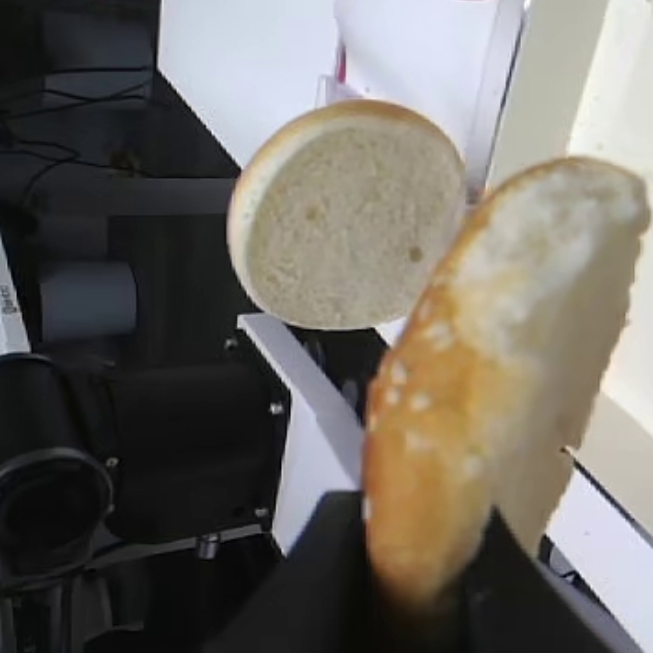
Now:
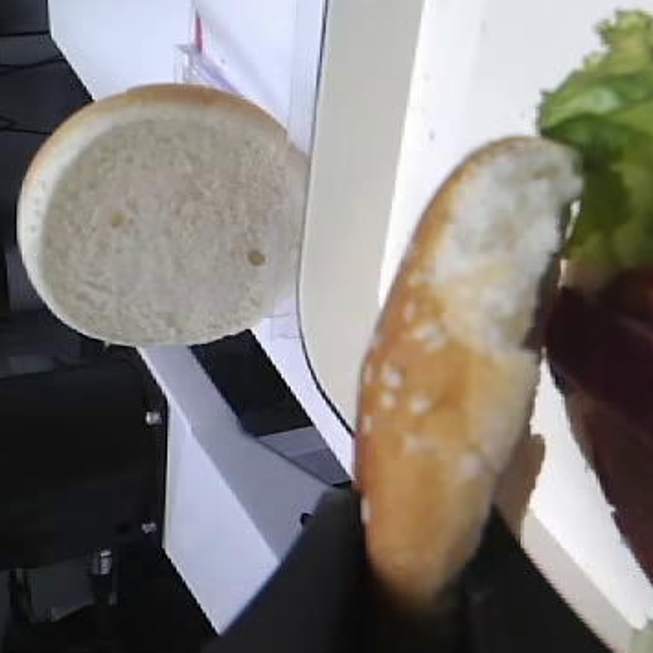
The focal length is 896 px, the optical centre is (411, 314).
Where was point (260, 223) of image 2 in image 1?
[423, 224]
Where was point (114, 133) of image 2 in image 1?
[323, 138]
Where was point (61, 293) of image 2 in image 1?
[257, 275]
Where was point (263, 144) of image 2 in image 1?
[437, 154]
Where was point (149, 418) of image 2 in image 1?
[274, 408]
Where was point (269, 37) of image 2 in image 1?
[427, 67]
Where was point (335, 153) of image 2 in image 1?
[510, 161]
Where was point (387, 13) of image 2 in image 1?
[568, 45]
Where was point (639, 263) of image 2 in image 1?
out of view
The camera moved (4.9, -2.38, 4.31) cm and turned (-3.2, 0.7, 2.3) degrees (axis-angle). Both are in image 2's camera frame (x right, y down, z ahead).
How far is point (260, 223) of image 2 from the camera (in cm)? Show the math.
Same point in image 1: (423, 224)
Lens distortion: small
Without the rotation = (423, 224) rotated by (3.2, -0.7, -2.3) degrees = (407, 173)
Parallax in x = 407 - 260 = 147 px
Pixels from centre = 407 - 411 = -4 px
Depth = (focal length * move right - pixels from centre * move ahead) / parallax = (896 * 4.9 - (-4) * 4.31) / 147 = (4390.4 - (-17.24)) / 147 = 4407.64 / 147 = 30.0 cm
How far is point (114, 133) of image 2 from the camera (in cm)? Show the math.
Same point in image 1: (323, 138)
Lens distortion: small
Without the rotation = (323, 138) rotated by (3.2, -0.7, -2.3) degrees = (303, 89)
Parallax in x = 303 - 114 = 189 px
Pixels from centre = 303 - 411 = -108 px
Depth = (focal length * move right - pixels from centre * move ahead) / parallax = (896 * 4.9 - (-108) * 4.31) / 189 = (4390.4 - (-465.48)) / 189 = 4855.88 / 189 = 25.7 cm
